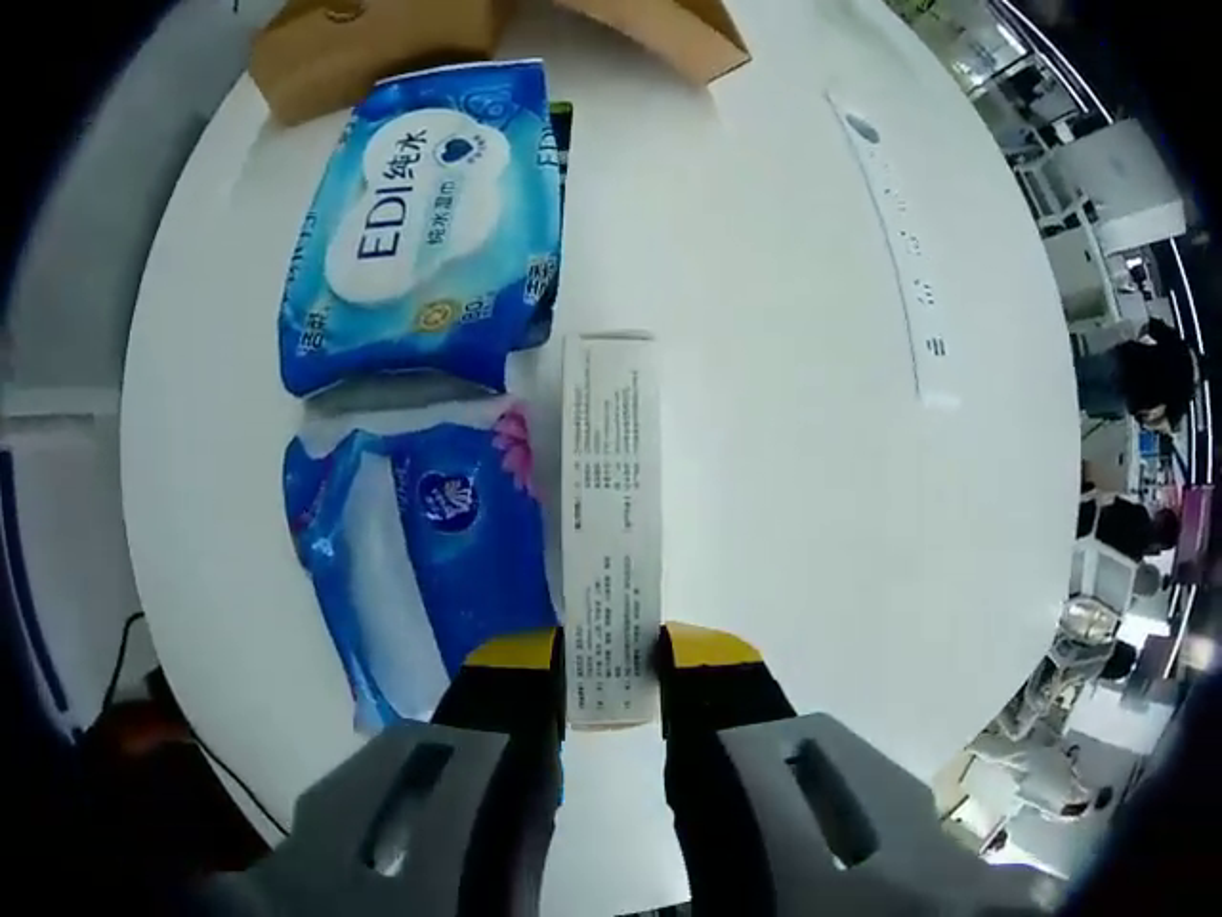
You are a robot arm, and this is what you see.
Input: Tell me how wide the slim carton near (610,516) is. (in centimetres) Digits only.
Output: 2.7
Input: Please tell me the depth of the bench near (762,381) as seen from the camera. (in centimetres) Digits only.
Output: 18.7
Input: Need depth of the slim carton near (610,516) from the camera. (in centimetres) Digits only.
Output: 10.6
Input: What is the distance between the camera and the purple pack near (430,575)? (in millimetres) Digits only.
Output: 101
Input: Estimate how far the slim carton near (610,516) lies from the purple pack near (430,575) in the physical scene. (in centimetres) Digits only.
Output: 5.4
